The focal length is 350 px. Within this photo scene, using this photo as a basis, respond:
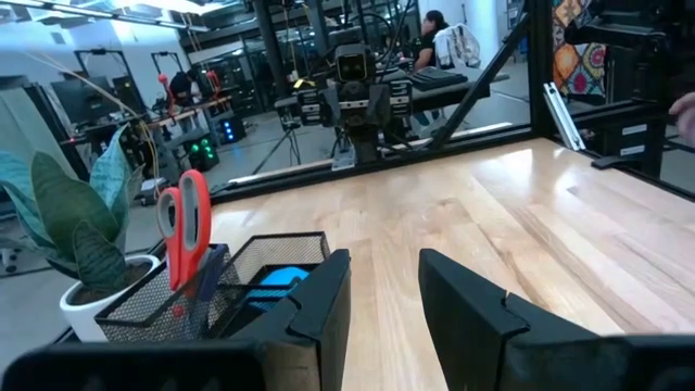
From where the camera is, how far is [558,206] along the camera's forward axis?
450 millimetres

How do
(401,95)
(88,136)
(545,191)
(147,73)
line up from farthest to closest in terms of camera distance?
1. (147,73)
2. (88,136)
3. (401,95)
4. (545,191)

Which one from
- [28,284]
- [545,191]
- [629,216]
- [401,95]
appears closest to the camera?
[629,216]

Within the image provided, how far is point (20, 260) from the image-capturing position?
3.216 m

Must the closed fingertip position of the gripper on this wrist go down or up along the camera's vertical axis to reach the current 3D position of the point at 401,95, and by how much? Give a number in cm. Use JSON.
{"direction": "up", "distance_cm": 18.4}

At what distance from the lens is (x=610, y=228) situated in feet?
1.263

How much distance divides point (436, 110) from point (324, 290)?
4.077ft

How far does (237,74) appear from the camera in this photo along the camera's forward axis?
5027mm

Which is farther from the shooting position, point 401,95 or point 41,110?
point 41,110

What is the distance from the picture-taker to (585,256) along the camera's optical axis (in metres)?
0.351

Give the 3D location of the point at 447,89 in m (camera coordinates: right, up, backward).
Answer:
(0.318, 0.356, -1.141)

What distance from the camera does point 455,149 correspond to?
72.4 centimetres

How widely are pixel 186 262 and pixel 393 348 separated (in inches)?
7.36

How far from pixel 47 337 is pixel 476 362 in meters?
2.685

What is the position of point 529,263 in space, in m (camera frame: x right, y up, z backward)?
(0.185, -0.067, -0.362)

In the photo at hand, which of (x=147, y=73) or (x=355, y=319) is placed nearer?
(x=355, y=319)

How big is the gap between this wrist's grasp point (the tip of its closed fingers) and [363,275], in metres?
0.308

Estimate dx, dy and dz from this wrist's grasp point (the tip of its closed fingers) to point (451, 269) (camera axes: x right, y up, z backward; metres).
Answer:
(0.015, 0.002, 0.023)

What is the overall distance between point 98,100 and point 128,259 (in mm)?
4390

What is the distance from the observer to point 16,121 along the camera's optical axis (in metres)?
4.692

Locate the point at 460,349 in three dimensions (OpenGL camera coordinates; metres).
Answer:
(0.024, -0.032, -0.075)

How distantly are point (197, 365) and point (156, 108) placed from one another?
17.891 ft

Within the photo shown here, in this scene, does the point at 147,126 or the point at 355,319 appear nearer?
the point at 355,319

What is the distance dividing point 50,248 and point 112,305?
146mm

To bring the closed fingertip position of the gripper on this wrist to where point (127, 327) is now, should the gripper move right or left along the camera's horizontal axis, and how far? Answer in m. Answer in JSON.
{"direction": "left", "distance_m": 0.166}

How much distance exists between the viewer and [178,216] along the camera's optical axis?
29.1 centimetres

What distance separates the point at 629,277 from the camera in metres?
0.314
